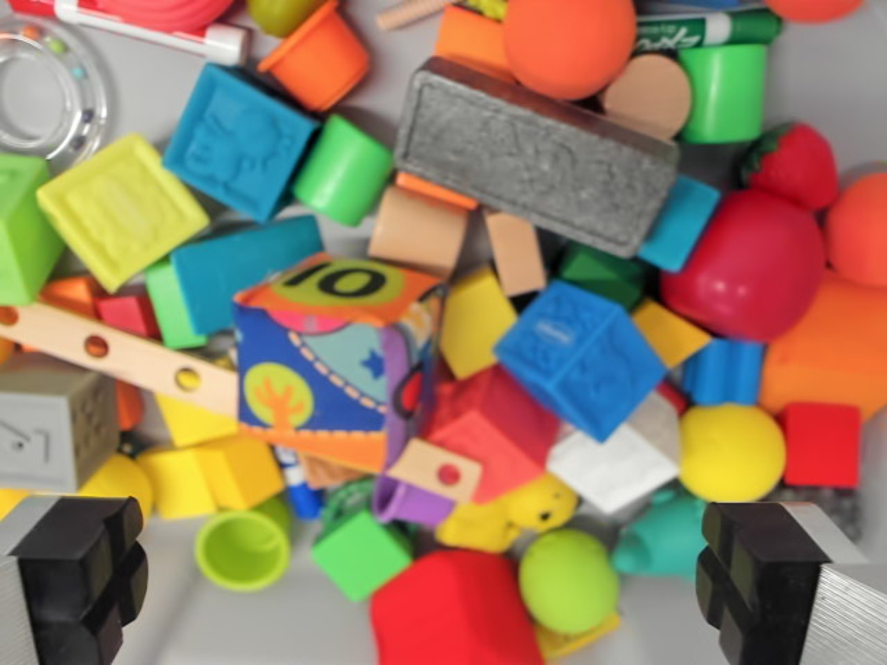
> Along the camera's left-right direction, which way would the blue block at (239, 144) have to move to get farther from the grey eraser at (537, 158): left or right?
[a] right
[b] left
[b] left
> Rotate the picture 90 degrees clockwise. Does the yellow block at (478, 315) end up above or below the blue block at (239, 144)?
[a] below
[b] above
[a] below
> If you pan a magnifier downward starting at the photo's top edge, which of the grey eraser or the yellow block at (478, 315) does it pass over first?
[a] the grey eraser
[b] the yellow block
[a] the grey eraser
